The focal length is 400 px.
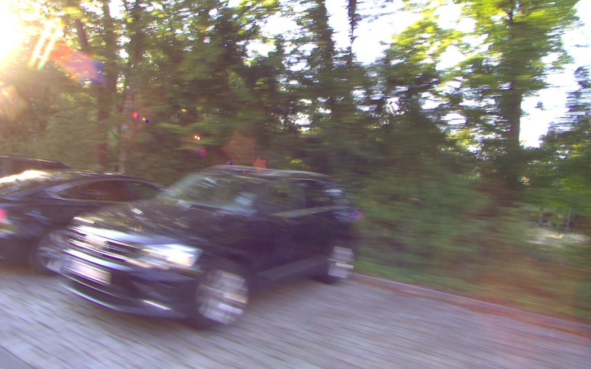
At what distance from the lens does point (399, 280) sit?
6504 millimetres

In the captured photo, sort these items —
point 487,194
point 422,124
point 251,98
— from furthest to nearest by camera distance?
point 251,98, point 422,124, point 487,194

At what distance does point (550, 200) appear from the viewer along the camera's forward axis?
9.62 metres

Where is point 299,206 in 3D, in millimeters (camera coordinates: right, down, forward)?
(56, 276, 5073)

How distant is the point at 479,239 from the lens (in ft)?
24.2

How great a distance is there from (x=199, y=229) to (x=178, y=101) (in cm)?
650

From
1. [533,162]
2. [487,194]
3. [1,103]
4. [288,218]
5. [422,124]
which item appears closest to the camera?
[288,218]

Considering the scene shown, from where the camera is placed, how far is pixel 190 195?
4744 millimetres

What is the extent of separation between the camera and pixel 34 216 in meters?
4.78

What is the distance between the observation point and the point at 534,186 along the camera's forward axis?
9.10 metres

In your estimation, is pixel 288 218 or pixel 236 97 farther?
pixel 236 97

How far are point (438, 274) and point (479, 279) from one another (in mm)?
607

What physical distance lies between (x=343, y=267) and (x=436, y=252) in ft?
5.69

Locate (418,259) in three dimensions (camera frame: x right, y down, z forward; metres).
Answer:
(2.11, 1.26, 6.84)

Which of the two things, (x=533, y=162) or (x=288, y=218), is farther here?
(x=533, y=162)

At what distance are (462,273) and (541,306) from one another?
121cm

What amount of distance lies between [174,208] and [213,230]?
561 millimetres

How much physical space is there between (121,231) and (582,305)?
591 cm

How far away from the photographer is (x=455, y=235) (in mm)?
7275

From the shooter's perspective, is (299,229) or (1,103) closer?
(299,229)

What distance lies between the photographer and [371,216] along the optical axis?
7.56m

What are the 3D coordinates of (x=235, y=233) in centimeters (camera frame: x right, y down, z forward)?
(-59, 46, 388)

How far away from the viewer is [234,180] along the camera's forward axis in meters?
5.00
